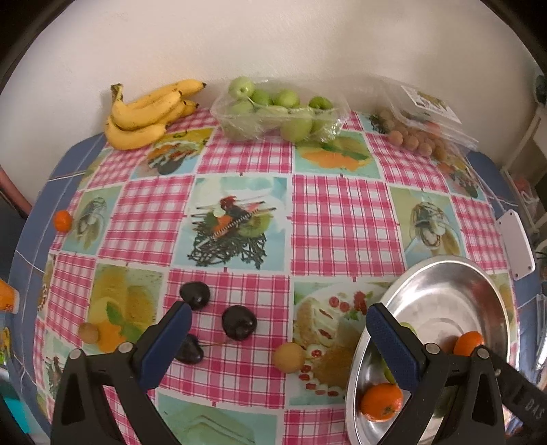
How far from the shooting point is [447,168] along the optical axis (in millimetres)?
265

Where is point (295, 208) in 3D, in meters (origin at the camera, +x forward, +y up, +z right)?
(0.223, 0.034, 0.019)

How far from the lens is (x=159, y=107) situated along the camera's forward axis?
25.0 centimetres

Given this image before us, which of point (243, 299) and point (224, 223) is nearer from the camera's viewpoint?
point (243, 299)

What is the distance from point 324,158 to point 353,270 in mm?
151

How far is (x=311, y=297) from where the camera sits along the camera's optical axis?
0.181 meters

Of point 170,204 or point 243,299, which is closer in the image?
point 243,299

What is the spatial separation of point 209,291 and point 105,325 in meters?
0.142

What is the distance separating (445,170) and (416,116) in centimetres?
12.2

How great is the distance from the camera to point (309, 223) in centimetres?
21.4

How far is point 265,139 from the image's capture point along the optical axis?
10.52 inches

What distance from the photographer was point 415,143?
0.265m

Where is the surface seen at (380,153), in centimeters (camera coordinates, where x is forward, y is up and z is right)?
(26.9, 13.1, 15.6)

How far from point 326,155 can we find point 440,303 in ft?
0.753

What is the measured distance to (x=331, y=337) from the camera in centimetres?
16.5

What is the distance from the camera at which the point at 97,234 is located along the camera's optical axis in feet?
0.699

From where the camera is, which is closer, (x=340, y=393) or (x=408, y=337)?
(x=408, y=337)

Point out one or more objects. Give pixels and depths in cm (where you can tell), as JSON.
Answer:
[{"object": "small orange", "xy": [62, 219]}, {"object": "small brown fruit", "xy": [89, 332]}, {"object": "small yellow fruit", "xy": [288, 357], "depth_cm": 14.1}]
